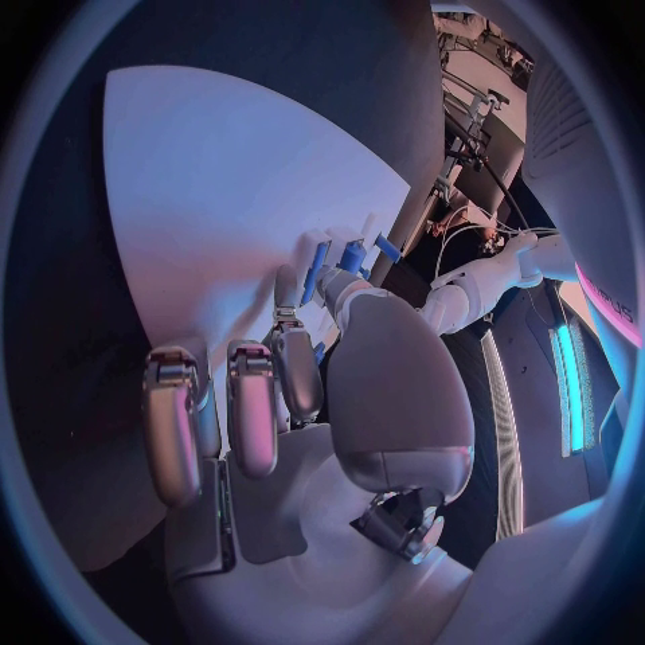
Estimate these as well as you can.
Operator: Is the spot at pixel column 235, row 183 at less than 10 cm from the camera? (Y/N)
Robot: Y
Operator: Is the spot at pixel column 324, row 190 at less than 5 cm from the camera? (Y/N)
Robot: N
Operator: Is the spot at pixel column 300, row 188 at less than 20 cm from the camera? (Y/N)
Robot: Y
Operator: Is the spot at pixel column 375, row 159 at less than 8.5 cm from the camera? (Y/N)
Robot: N
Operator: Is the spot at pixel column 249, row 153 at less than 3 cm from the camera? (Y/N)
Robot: N
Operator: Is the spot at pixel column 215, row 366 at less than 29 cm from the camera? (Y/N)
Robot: Y
